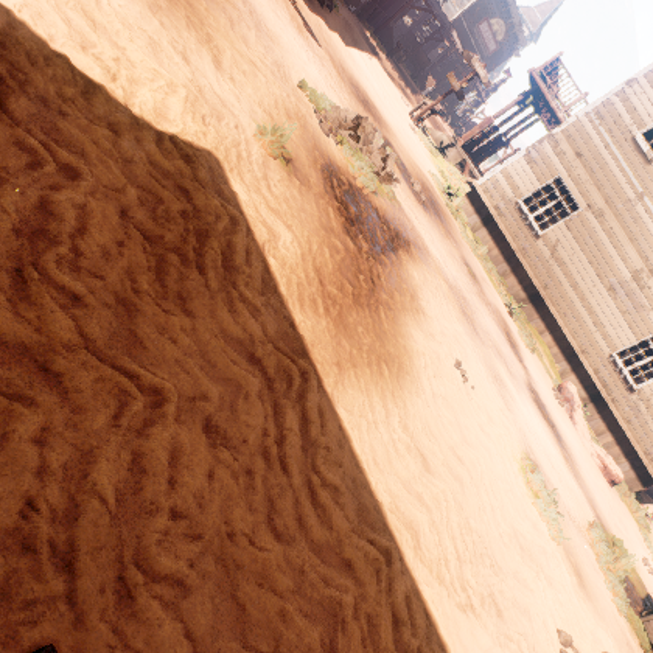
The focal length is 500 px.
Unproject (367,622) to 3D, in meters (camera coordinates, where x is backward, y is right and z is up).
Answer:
(-2.94, 0.25, -1.76)

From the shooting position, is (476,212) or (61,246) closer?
(61,246)

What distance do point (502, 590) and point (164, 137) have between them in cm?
492

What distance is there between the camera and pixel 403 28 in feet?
128

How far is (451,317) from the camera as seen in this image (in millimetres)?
8210

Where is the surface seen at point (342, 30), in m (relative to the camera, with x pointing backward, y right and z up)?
(-16.71, 0.60, 9.94)

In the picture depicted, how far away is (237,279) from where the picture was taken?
3.71 m

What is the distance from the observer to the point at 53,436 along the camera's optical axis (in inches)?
80.9

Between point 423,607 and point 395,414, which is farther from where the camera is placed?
point 395,414

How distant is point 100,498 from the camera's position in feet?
6.70

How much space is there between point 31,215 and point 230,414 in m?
1.44

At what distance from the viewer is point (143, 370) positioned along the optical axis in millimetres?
2546

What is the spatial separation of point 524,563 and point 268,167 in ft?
16.9

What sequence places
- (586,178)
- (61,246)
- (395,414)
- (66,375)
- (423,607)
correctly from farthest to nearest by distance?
(586,178), (395,414), (423,607), (61,246), (66,375)

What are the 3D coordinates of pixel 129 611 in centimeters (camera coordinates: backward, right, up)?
(-193, -74, -108)

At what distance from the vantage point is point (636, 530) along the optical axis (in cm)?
1327

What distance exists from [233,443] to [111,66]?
117 inches

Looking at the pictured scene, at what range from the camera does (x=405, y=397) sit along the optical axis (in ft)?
16.5

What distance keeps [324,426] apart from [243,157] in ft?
9.18

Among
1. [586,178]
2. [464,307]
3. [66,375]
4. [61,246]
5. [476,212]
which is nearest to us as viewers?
[66,375]

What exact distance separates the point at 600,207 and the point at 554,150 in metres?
2.42

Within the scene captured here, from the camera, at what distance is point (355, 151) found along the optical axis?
828 cm

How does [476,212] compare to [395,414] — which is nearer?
[395,414]
